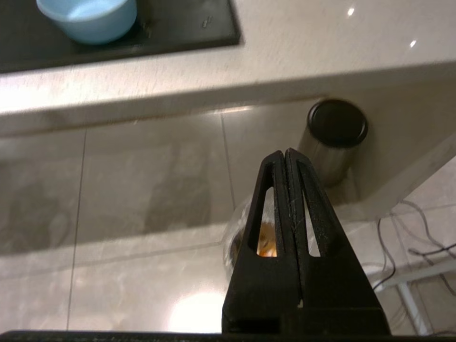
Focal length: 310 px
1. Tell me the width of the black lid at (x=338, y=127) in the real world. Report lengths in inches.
7.9
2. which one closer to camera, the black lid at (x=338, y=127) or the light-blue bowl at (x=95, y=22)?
light-blue bowl
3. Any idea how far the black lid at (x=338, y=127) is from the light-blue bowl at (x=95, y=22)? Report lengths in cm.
78.5
